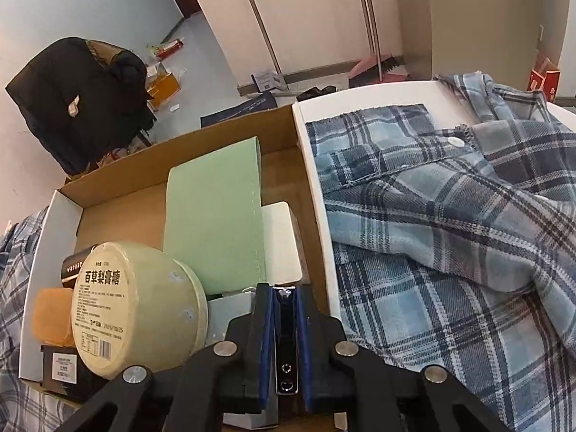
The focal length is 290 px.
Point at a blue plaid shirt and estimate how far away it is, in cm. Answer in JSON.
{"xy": [495, 242], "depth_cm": 11.1}
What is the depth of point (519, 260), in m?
0.10
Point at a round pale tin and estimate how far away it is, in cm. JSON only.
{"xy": [134, 309], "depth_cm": 10.1}
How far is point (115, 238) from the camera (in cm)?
22.0
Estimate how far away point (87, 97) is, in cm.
99.9
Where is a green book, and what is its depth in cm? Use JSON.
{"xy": [215, 223], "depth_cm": 16.3}
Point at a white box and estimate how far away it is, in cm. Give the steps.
Location: (279, 242)
Edges: (264, 245), (299, 241)
Apparent size = √((299 − 264)² + (245 − 241)²) = 35 px
True size ≈ 1.9 cm
Depth = focal length × true size / apparent size = 290 × 1.9 / 35 = 15.7 cm
